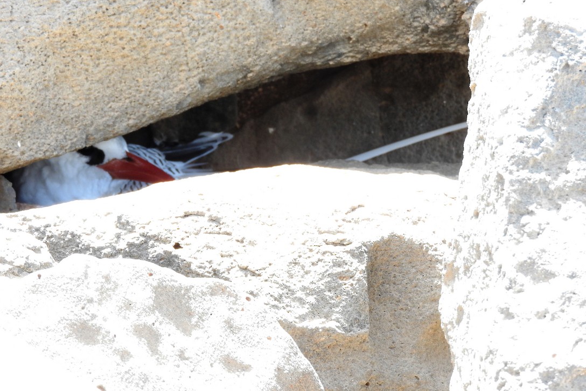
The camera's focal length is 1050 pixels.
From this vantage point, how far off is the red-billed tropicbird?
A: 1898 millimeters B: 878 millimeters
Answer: B
